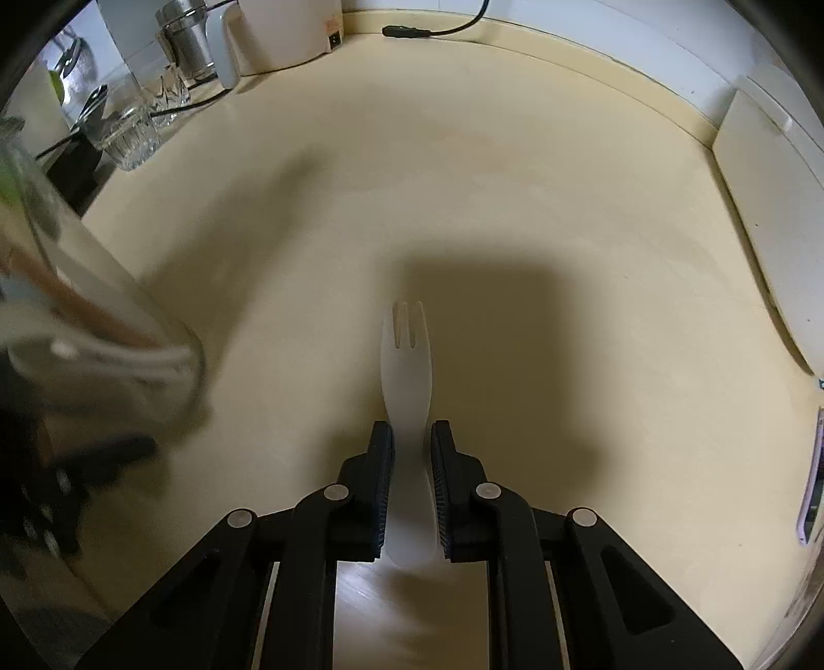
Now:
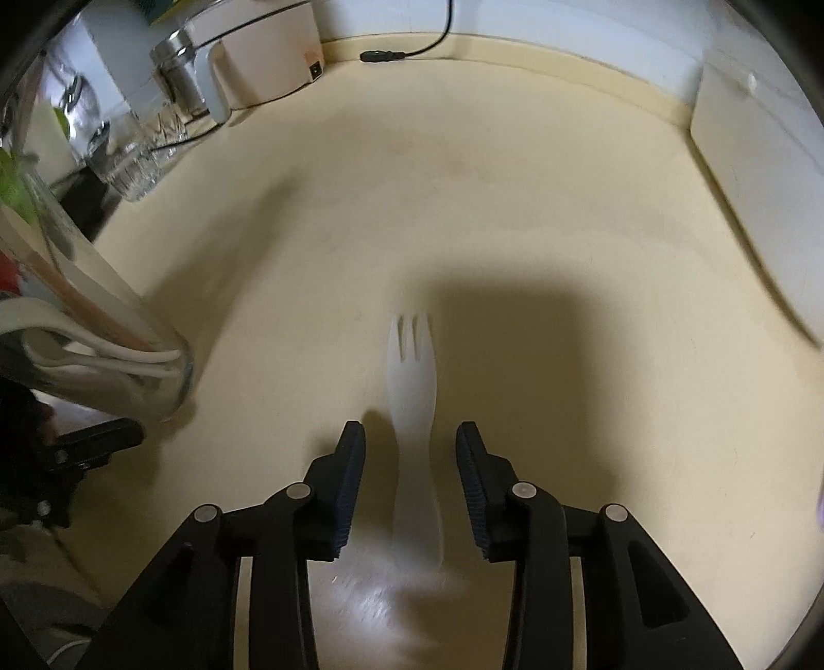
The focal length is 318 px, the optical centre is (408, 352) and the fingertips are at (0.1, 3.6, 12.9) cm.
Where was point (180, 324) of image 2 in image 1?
[187, 315]
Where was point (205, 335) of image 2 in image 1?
[217, 329]
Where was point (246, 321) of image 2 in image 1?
[268, 317]
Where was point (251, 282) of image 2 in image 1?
[268, 272]
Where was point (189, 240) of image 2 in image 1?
[194, 218]
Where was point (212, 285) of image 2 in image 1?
[223, 271]
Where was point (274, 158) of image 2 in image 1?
[290, 131]
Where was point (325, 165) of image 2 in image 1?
[350, 145]
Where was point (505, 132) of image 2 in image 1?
[534, 129]
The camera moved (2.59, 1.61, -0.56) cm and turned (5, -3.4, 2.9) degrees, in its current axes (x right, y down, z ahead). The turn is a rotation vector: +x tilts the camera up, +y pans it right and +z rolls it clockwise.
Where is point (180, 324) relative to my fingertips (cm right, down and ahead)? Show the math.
Match in image 1: (187, 315)
Lens distortion: too large to triangulate
Estimated depth ≈ 16.8 cm
Right of the camera ≈ -14.8 cm
Down from the camera ≈ -1.9 cm
From the fingertips = (right, down, depth) - fingertips = (-14.8, -1.9, 16.8) - (0.1, 3.6, 12.9) = (-14.9, -5.5, 3.9) cm
If I closed now, would that point be between the fingertips? no
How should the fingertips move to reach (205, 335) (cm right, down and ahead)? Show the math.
Match in image 1: (217, 329)
Lens distortion: too large to triangulate
Estimated depth ≈ 16.2 cm
Right of the camera ≈ -12.1 cm
Down from the camera ≈ -1.1 cm
From the fingertips = (right, down, depth) - fingertips = (-12.1, -1.1, 16.2) - (0.1, 3.6, 12.9) = (-12.2, -4.7, 3.3) cm
If I closed now, would that point be between the fingertips? no
